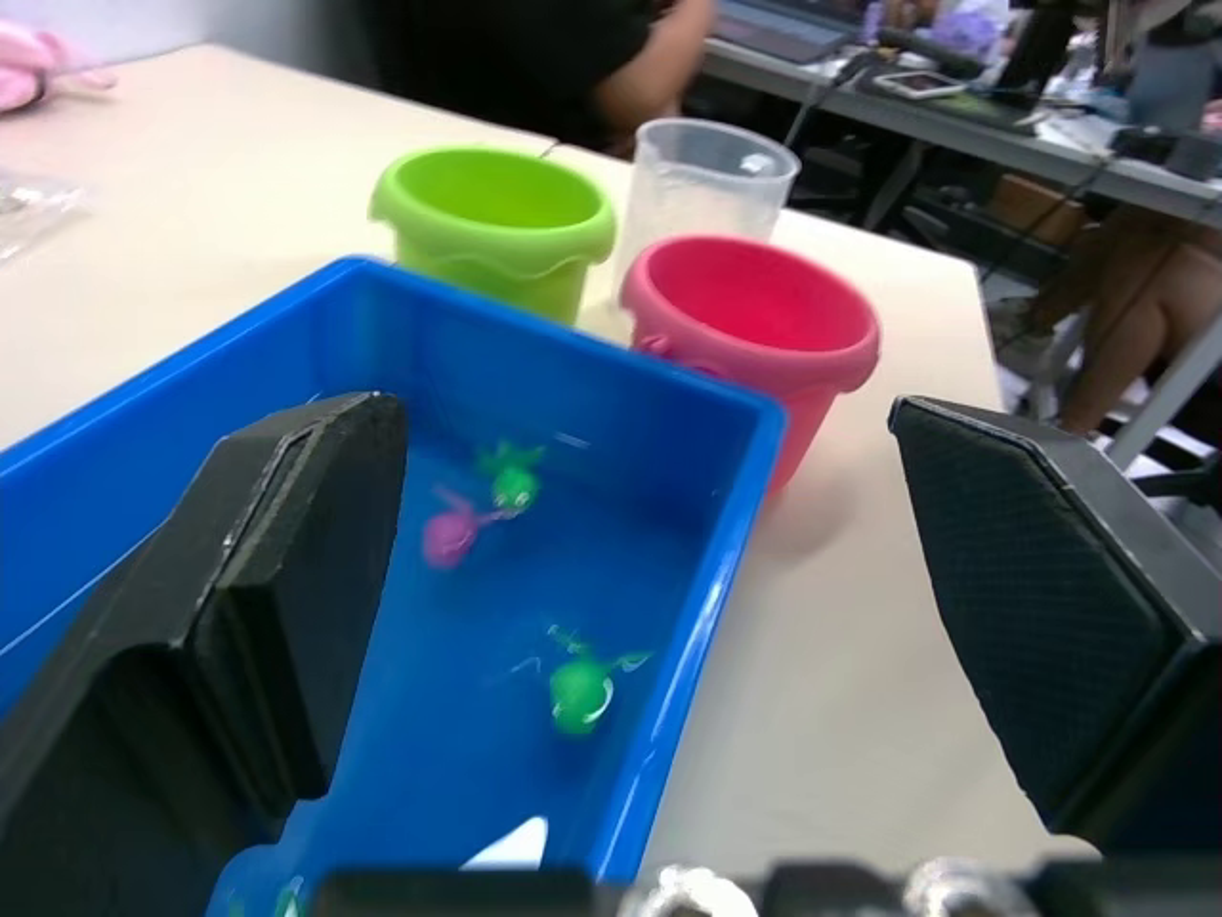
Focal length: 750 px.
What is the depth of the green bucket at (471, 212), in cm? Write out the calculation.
Physical span: about 10.7 cm
Edges: (378, 179), (603, 259)
Apparent span = sqrt((603 - 378)^2 + (259 - 179)^2) = 239 px
Depth = focal length * physical span / apparent span = 750 * 10.7 / 239 = 33.6 cm
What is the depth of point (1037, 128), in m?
1.066
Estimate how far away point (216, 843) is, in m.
0.063
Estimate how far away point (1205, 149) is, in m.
0.997
